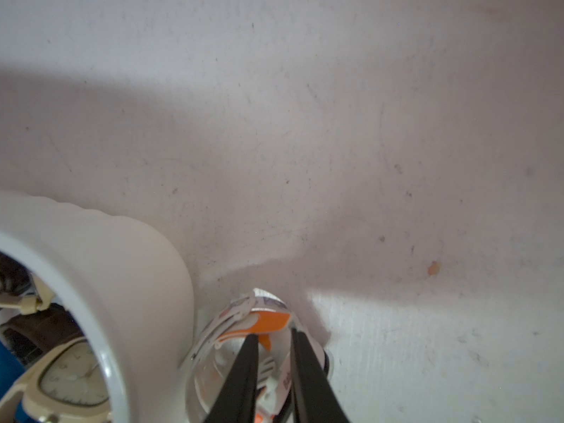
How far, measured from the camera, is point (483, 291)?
109mm

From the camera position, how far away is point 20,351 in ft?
0.404

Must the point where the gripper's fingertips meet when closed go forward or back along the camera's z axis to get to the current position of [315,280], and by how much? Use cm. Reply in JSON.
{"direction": "forward", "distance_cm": 2.4}

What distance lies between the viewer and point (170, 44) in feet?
0.361

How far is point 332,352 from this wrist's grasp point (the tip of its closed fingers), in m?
0.043

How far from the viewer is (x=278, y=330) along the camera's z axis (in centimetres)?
10.7

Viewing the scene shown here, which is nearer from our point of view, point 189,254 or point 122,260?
point 122,260

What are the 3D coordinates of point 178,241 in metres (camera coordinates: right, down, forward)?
(-0.054, 0.015, 0.124)

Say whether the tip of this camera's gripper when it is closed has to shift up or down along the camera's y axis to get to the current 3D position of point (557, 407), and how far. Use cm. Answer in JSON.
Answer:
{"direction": "down", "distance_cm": 3.5}

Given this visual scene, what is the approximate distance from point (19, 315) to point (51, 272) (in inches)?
4.18

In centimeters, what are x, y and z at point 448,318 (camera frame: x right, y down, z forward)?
(7.9, 4.7, 11.3)

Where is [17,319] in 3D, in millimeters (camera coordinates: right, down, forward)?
(-139, 53, 123)

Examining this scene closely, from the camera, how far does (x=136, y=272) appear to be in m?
0.089

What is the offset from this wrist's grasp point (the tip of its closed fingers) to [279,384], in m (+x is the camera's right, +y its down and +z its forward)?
(-0.001, 0.018, 0.004)

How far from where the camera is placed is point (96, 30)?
11.4 centimetres

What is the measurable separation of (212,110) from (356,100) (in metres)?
0.066

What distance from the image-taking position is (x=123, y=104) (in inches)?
4.61

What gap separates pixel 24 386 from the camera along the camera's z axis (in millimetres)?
91

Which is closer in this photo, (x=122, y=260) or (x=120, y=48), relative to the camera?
(x=122, y=260)

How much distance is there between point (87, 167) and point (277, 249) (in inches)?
4.26

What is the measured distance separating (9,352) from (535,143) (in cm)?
26.5

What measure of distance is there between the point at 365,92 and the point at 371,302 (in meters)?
0.091

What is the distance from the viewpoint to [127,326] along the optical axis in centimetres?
7.4

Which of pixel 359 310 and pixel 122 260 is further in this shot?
pixel 359 310

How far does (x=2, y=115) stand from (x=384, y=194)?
20.4 centimetres
